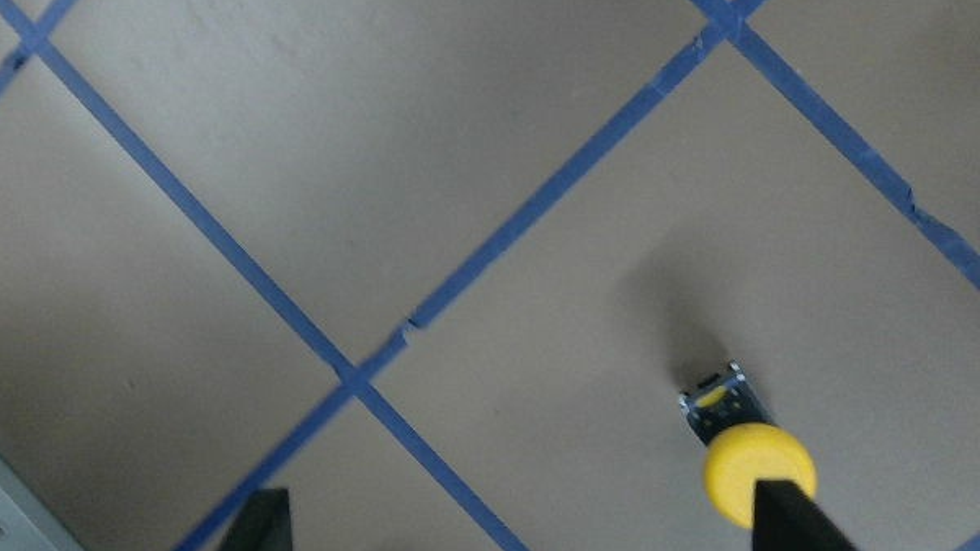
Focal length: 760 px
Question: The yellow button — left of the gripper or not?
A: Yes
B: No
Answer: B

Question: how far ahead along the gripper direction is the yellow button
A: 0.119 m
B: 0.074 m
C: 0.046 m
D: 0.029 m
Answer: A

